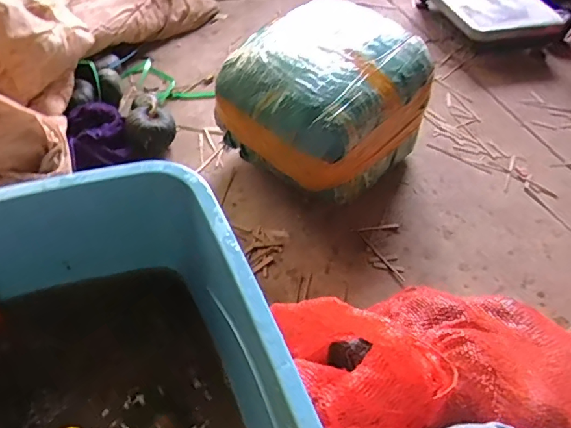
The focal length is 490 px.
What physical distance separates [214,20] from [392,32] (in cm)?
66.5

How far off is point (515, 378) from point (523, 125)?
79.0cm

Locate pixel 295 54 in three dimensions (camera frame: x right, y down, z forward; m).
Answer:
(0.017, -0.288, 0.892)

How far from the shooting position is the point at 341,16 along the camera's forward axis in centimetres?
100.5

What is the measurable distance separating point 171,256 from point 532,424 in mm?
485

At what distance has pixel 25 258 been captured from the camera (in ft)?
2.034

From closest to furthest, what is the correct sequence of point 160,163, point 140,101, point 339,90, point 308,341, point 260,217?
point 160,163 < point 308,341 < point 339,90 < point 260,217 < point 140,101

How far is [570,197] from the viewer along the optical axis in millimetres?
1107

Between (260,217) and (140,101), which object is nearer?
(260,217)

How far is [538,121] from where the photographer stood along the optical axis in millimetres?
1254

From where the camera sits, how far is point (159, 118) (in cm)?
102.6

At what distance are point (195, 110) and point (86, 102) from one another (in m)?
0.255

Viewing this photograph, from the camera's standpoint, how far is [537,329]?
74.8 centimetres

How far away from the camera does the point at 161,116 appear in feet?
3.410

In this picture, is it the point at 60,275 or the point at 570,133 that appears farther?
the point at 570,133

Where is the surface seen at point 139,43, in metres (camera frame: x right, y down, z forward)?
(-0.388, -0.454, 1.272)

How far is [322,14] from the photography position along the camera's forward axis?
987mm

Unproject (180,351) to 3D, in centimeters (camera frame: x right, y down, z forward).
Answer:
(-13.9, 18.2, 64.2)

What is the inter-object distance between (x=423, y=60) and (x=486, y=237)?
1.199ft

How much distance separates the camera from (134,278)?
67.4cm

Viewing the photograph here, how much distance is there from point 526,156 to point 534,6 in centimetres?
49.6

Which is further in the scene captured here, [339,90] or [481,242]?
[481,242]

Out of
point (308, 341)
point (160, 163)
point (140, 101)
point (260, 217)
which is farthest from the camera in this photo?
point (140, 101)
